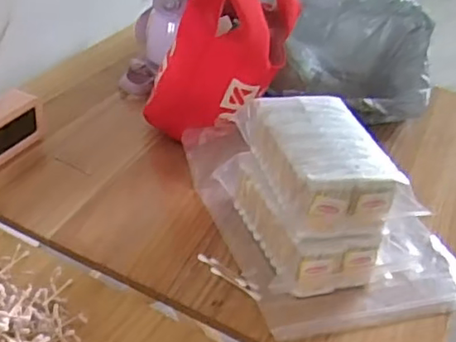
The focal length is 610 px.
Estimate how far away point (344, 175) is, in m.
0.731
